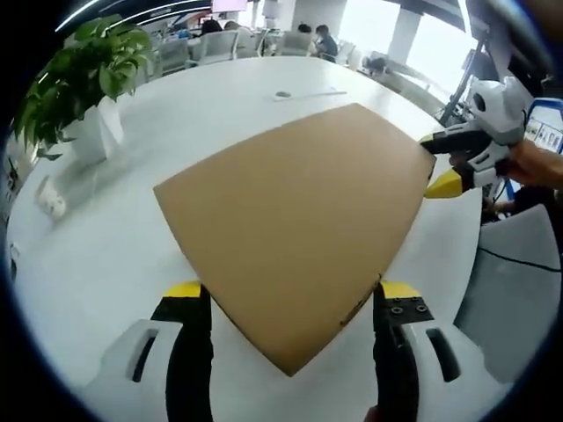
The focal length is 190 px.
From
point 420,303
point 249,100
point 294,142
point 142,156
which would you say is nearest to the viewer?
point 420,303

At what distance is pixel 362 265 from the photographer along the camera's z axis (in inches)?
4.22

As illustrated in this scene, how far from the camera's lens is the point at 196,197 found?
0.12m

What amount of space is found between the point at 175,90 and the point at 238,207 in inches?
23.48

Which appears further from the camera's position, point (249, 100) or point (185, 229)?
point (249, 100)

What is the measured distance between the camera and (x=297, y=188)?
13.3 cm

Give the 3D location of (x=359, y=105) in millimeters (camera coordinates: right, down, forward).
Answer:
(106, -151, 240)

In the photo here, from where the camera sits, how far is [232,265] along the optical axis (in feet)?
0.32

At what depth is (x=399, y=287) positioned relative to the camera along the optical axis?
0.296 feet

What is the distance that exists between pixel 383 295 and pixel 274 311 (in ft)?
0.20

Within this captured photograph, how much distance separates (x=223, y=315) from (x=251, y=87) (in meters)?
0.54

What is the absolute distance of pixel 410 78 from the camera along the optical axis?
1.68 metres

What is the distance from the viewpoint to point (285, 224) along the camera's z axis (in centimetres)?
11.6

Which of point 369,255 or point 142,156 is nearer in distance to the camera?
point 369,255

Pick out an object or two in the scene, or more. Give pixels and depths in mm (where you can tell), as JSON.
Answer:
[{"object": "potted green plant", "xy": [87, 79]}, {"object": "flat strip", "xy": [331, 93], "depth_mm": 498}, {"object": "white table", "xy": [115, 255]}, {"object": "closed brown cardboard shoe box", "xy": [290, 210], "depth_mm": 122}]

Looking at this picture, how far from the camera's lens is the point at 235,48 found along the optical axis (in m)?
1.53

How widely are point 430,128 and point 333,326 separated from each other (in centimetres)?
76.6

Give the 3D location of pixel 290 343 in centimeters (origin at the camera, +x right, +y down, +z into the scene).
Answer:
(0.1, 7.1, 7.7)
